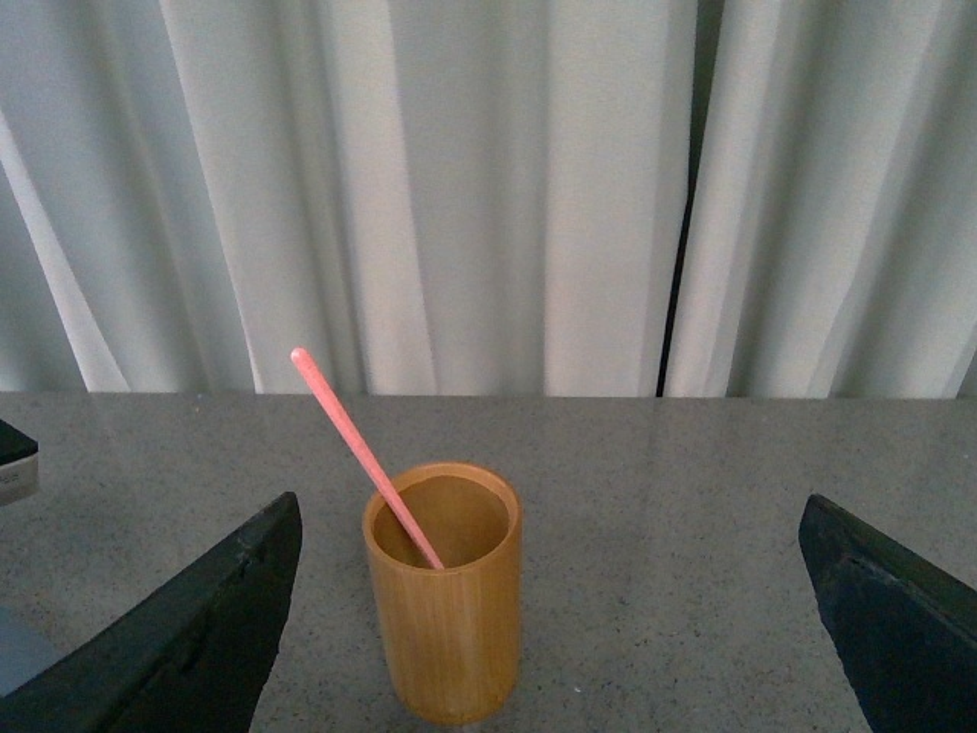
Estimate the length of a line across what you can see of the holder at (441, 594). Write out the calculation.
Physical span ≈ 7.4 cm
Edges: (374, 593), (519, 593)
Apparent span = 519 − 374 = 145 px
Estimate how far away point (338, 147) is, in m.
0.543
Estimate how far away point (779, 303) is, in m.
0.615
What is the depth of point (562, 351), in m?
0.624
